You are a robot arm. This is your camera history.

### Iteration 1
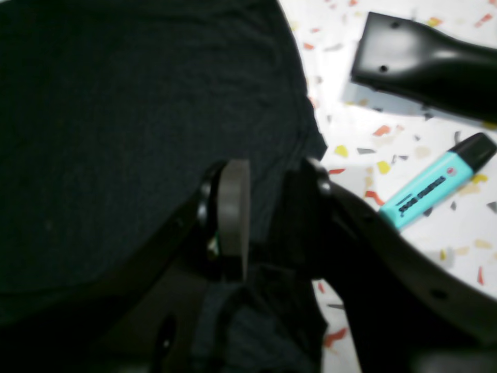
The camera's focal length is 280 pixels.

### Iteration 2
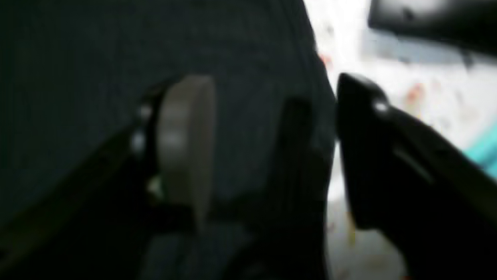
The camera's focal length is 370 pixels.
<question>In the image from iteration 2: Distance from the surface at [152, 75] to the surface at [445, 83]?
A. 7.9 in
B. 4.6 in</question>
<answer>A.</answer>

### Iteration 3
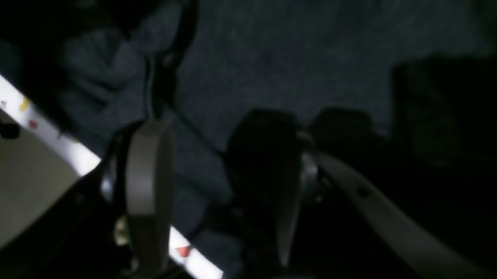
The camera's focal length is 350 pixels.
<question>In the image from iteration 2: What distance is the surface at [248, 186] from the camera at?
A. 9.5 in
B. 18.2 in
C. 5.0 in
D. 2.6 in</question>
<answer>A.</answer>
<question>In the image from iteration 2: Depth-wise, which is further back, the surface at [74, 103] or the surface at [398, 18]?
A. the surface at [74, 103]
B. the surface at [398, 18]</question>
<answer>A.</answer>

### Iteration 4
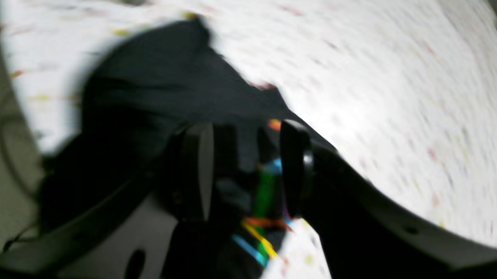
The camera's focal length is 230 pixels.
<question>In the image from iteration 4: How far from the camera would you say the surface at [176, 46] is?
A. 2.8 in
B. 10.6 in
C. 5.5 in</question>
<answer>B.</answer>

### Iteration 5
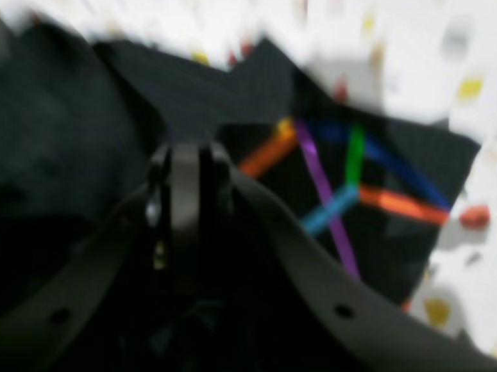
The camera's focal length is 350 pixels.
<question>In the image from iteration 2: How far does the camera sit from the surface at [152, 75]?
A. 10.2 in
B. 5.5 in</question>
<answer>A.</answer>
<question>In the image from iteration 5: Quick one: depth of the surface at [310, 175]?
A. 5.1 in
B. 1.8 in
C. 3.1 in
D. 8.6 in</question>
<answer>D.</answer>
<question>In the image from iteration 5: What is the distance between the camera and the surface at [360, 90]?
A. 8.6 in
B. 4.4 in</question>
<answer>A.</answer>
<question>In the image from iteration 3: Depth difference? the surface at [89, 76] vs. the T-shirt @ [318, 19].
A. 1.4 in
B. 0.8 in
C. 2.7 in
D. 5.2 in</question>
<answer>A.</answer>
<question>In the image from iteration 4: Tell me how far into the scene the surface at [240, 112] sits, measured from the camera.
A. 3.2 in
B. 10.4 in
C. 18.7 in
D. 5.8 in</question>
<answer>B.</answer>
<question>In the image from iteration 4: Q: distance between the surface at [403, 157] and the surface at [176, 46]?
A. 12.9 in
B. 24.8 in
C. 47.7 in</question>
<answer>A.</answer>
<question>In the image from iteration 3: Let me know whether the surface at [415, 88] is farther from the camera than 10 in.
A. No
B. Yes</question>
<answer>A.</answer>
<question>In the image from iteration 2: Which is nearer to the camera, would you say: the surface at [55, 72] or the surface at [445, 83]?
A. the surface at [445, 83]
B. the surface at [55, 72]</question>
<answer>A.</answer>
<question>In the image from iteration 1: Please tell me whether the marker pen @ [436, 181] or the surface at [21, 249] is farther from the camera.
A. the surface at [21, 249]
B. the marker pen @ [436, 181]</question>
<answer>A.</answer>
